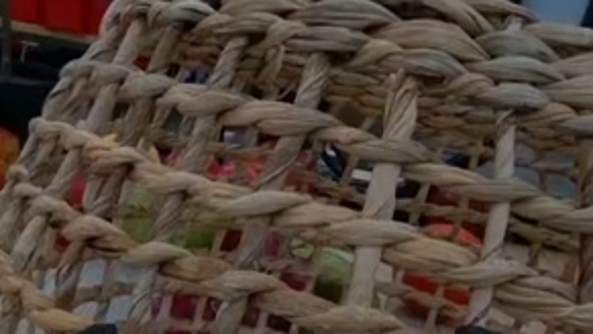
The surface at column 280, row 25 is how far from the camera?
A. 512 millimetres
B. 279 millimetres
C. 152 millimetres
C

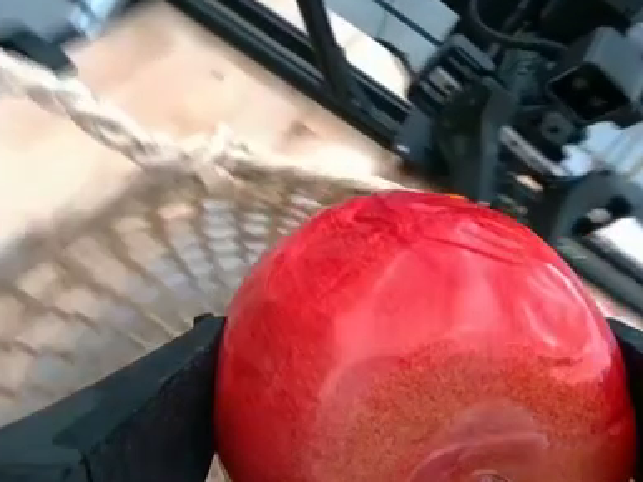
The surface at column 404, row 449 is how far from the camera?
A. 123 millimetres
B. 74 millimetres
B

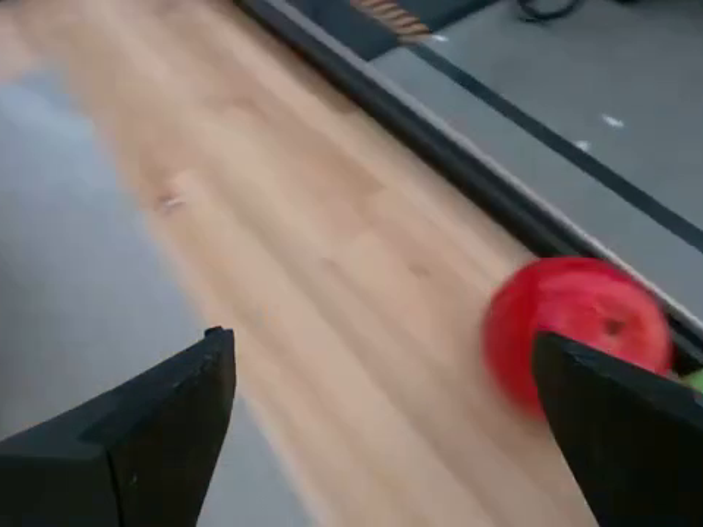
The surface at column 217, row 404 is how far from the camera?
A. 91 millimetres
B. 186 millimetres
A

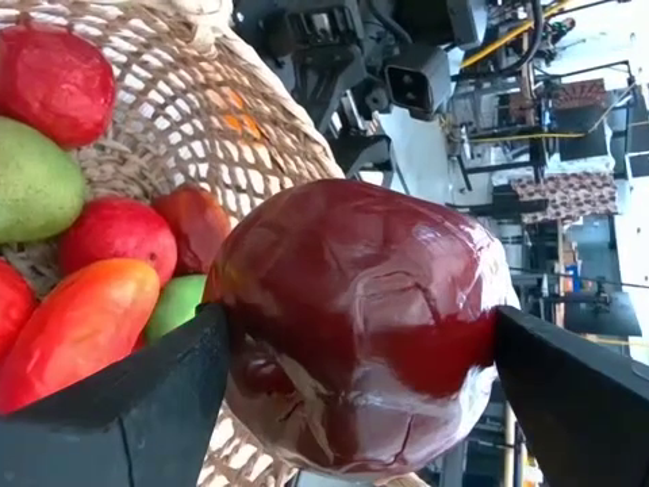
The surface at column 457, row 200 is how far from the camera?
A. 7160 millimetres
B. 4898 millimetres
B

